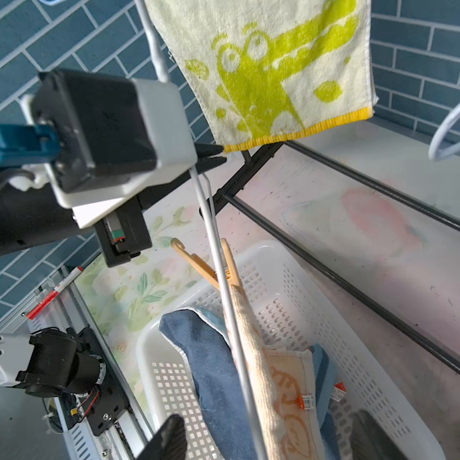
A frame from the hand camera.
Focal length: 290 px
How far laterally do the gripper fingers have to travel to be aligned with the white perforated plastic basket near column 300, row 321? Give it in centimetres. right 6.3 cm
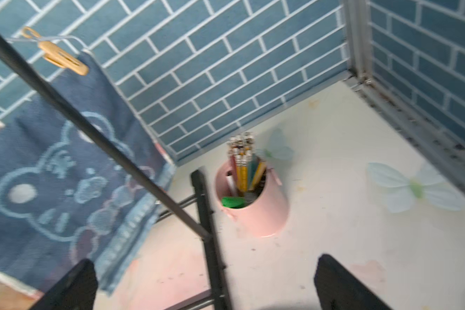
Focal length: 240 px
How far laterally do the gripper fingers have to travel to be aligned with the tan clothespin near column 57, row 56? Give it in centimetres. left 17.7 cm
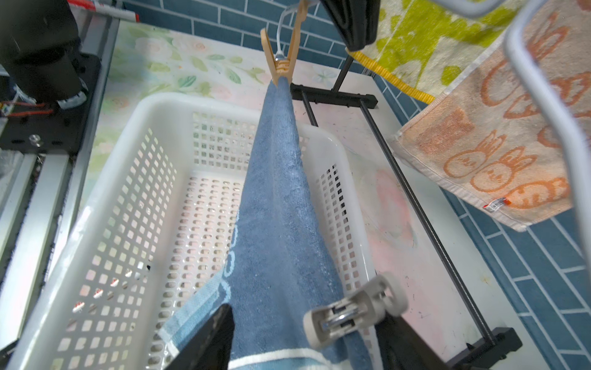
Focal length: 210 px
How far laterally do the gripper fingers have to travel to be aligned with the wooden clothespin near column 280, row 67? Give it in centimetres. left 1.9 cm
